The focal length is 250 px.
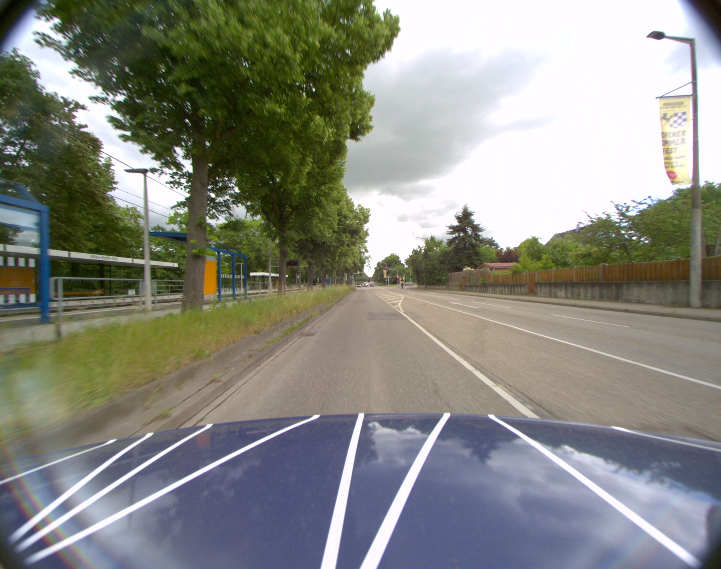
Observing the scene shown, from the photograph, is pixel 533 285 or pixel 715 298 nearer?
pixel 715 298

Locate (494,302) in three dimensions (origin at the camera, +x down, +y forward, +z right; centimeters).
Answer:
(105, 1763, 926)

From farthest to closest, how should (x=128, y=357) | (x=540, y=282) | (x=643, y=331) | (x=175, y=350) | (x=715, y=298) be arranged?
(x=540, y=282) > (x=715, y=298) > (x=643, y=331) > (x=175, y=350) > (x=128, y=357)

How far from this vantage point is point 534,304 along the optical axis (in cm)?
1536

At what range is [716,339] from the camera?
6.25 meters

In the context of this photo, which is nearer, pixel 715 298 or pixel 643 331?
pixel 643 331

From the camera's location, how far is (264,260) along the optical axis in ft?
153

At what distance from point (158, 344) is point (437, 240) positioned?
170ft

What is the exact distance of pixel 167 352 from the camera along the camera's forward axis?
12.7ft

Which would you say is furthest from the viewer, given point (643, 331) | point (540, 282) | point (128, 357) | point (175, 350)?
point (540, 282)

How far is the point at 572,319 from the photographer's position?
9.73m

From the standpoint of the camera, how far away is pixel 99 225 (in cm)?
2191

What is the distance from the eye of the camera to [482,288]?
29.7 m

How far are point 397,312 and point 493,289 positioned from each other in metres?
18.2

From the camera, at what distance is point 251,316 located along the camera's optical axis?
285 inches

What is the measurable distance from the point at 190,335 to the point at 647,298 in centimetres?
1878

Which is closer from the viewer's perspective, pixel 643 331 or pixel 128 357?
pixel 128 357

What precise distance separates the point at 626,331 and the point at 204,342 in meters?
11.0

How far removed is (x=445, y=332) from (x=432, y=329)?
27.4 inches

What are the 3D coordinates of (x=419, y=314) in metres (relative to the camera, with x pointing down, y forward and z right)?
(1.34, 12.63, 2.84)

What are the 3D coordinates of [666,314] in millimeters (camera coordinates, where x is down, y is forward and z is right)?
(992, 9301, 11199)

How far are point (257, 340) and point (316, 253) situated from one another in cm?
1506

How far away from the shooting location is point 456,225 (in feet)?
133
